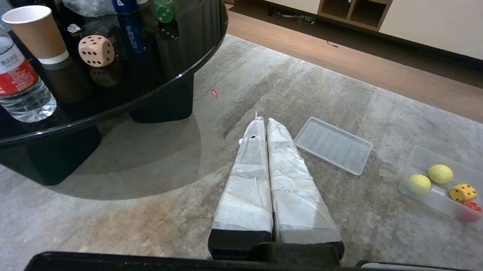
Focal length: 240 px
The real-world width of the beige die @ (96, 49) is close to 6.4 cm.
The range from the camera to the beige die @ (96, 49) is 48.5 cm.
